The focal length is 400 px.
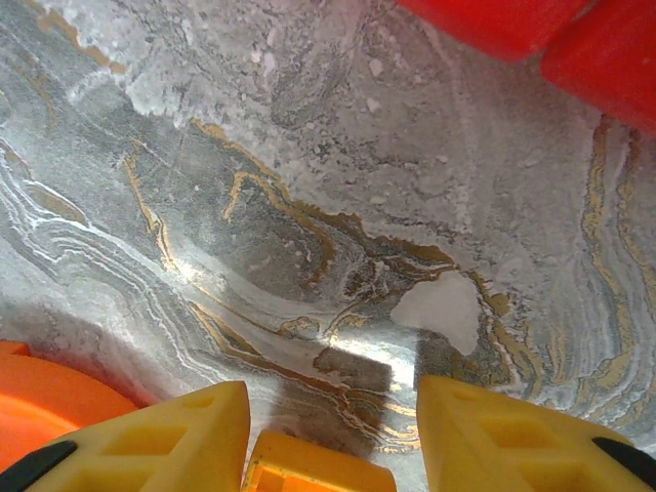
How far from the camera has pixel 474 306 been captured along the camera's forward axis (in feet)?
0.295

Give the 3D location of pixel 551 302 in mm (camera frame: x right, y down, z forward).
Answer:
(49, 12, 87)

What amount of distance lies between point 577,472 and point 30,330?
0.128m

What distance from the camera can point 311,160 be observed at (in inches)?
3.29

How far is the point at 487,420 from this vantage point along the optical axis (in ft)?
0.231

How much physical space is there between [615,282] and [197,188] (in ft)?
0.304

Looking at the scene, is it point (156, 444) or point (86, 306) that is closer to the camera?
point (156, 444)

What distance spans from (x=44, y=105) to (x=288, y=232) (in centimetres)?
6.0

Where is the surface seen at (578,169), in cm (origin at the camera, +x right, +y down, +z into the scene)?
(4.9, -1.5, 7.8)

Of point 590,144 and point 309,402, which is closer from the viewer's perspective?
point 590,144

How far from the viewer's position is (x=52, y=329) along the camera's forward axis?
10.6cm

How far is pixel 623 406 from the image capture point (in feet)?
0.308

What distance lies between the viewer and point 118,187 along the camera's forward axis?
0.091 m

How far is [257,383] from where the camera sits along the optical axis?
104 millimetres

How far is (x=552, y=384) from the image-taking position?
0.094 metres
